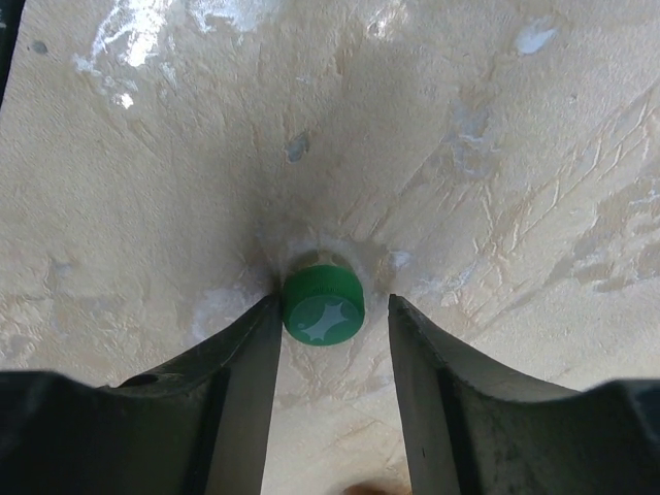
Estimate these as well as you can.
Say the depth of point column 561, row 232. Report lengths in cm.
approx. 14.3 cm
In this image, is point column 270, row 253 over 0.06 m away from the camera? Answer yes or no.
yes
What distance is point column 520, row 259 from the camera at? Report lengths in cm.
approx. 14.9 cm
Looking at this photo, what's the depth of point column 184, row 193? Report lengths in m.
approx. 0.123 m
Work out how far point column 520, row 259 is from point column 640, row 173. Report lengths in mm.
approx. 46 mm
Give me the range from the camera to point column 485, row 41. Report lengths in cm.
approx. 10.5 cm
